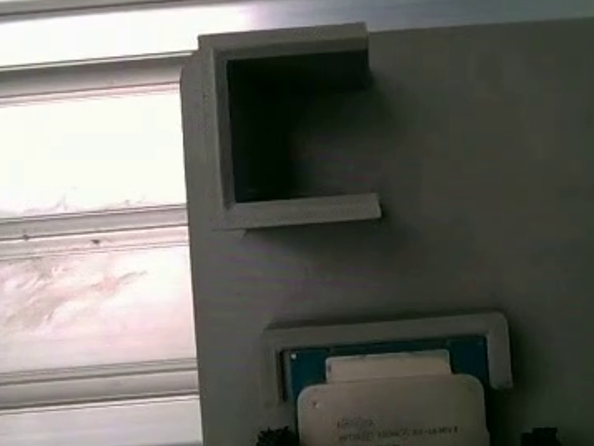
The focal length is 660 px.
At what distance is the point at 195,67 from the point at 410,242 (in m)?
0.070

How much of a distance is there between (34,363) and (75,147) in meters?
0.057

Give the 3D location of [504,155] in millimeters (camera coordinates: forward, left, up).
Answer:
(161, -52, 17)

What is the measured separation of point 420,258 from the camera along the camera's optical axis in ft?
0.536

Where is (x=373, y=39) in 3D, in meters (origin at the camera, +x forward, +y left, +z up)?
(0.165, -0.020, 0.047)

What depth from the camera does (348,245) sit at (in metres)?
0.165

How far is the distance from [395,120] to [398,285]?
41 millimetres

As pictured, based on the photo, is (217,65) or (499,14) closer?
(217,65)

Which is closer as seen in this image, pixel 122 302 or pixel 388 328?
pixel 388 328

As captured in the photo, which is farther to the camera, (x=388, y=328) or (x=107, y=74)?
(x=107, y=74)

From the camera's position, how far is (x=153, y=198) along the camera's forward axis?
176mm

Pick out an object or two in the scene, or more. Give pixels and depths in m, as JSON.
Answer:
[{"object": "slatted aluminium table", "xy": [55, 155], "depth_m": 0.179}, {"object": "grey plastic tray", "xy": [586, 220], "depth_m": 0.159}]

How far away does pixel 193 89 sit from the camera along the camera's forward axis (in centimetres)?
16.9

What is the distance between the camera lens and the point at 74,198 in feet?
0.586

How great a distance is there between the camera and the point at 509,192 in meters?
0.161

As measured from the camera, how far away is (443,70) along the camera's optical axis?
0.535 feet

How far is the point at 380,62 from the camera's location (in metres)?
0.165
